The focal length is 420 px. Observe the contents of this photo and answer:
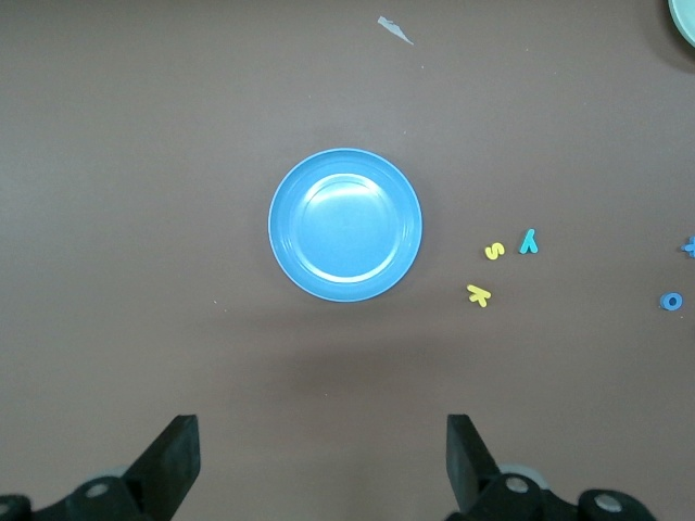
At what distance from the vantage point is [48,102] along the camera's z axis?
0.55 meters

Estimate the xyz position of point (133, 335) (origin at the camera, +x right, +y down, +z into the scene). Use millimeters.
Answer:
(-306, 99, 588)

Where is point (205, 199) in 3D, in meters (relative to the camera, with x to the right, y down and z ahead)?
(-0.194, -0.089, 0.563)

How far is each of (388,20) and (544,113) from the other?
0.770ft

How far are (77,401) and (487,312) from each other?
0.60 metres

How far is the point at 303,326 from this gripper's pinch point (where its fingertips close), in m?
0.42

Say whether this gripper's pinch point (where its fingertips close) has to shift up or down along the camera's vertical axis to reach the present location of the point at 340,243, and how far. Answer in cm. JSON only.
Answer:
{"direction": "up", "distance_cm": 9.1}

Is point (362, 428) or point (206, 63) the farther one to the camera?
point (362, 428)

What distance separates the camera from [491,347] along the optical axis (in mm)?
583

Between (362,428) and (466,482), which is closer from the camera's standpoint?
(466,482)

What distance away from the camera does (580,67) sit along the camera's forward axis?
1.760ft

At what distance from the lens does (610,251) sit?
56.5 cm

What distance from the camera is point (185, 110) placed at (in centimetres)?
54.9

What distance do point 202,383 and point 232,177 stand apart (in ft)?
0.96

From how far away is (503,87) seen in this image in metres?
0.54

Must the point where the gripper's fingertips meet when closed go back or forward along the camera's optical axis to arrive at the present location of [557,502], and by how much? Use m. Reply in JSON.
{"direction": "back", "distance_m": 0.059}

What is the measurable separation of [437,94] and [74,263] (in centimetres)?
54.0

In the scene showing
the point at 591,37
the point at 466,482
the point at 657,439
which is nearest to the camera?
the point at 466,482

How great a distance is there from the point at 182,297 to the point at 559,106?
564 mm

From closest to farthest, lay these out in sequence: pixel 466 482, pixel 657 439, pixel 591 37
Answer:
1. pixel 466 482
2. pixel 591 37
3. pixel 657 439

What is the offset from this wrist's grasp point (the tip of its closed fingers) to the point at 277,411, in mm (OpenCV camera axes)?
(-94, 147, 435)

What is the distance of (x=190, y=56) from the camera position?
0.54 meters

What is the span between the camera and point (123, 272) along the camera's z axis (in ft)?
1.89

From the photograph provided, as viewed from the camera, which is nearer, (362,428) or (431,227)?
(431,227)

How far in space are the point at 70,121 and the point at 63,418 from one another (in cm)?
41.9

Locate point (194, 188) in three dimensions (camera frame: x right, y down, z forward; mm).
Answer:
(-208, -103, 561)

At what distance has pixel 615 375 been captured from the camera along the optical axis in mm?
586
